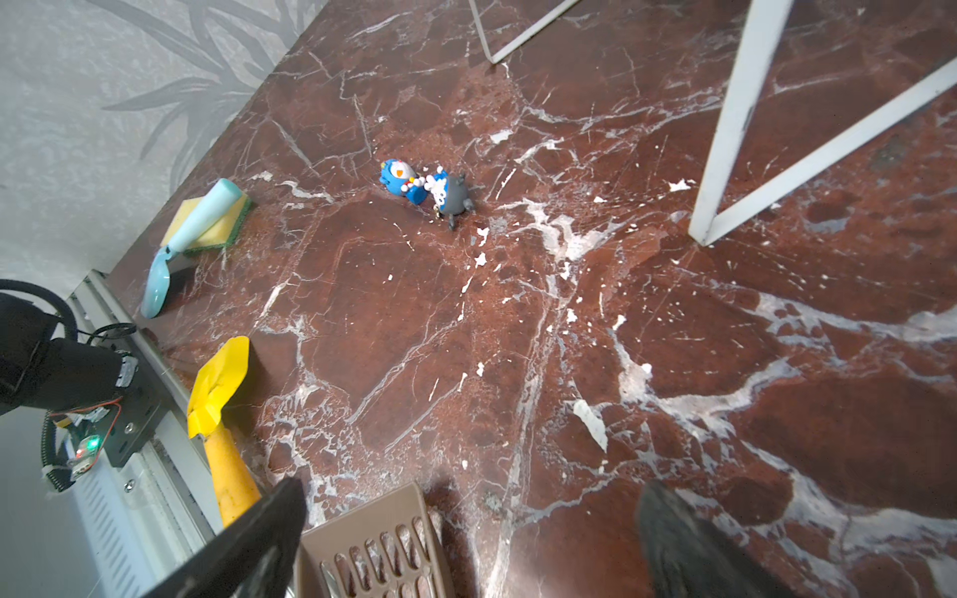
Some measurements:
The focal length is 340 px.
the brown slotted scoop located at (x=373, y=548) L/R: left
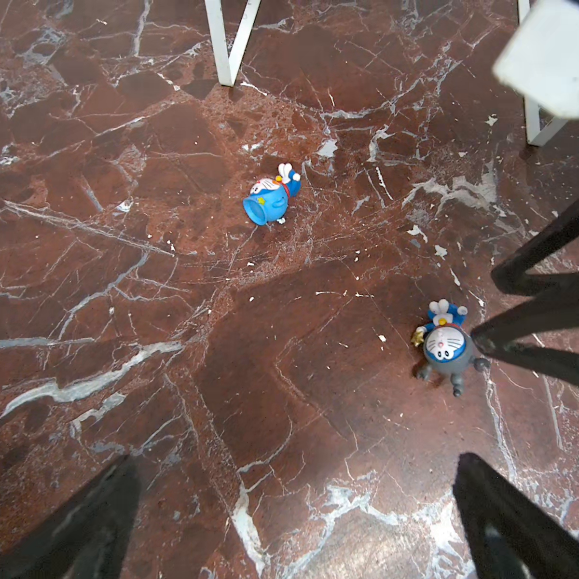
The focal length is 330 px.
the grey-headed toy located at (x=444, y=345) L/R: right
